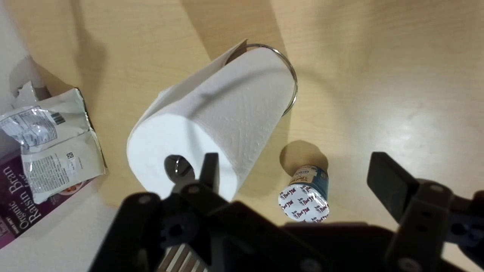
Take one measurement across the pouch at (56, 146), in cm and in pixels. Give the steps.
Real size: about 25.7 cm
Edges: (36, 102), (74, 185)
Size in pixels = sqrt((74 - 36)^2 + (185 - 102)^2) = 91 px
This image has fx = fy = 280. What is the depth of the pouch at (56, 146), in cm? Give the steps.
Distance = focal length * real size / size in pixels = 280 * 25.7 / 91 = 79.1 cm
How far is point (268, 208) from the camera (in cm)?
70.7
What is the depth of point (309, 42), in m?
0.468
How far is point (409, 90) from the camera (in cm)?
44.2
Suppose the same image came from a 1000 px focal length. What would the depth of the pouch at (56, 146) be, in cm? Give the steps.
Distance = focal length * real size / size in pixels = 1000 * 25.7 / 91 = 282.4 cm
